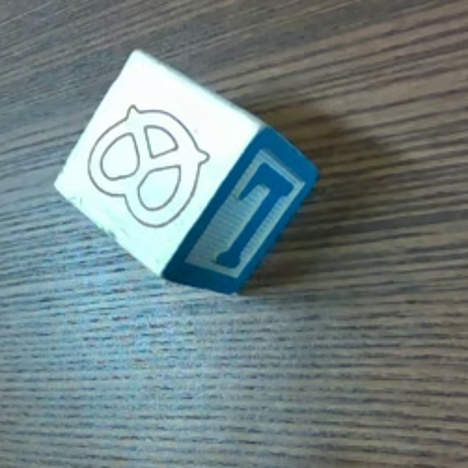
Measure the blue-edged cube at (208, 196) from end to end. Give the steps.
Real size ≈ 4.2 cm
Edge pixels: (89, 123), (277, 239)
Size in pixels = √((277 − 89)² + (239 − 123)²) = 221 px
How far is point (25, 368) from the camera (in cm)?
15.3
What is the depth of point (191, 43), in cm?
13.5
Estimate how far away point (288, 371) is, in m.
0.117
